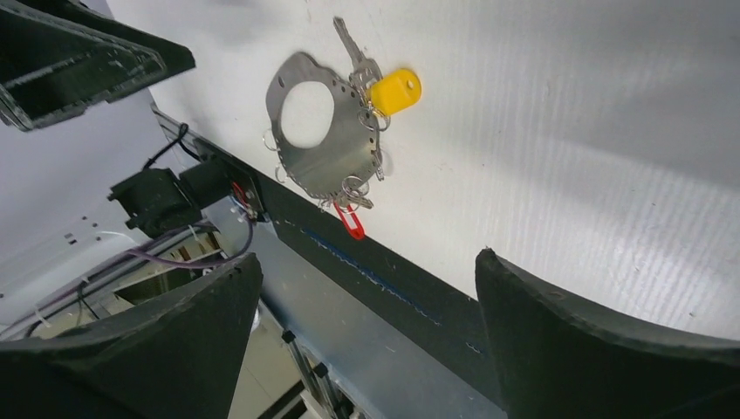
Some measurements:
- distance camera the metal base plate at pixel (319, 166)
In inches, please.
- About 13.8 inches.
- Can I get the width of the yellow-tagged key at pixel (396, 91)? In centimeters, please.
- About 2.2 centimeters.
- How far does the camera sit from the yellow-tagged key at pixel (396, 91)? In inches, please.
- About 9.0 inches.
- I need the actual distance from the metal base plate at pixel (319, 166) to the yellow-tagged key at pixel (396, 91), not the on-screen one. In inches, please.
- About 5.6 inches.
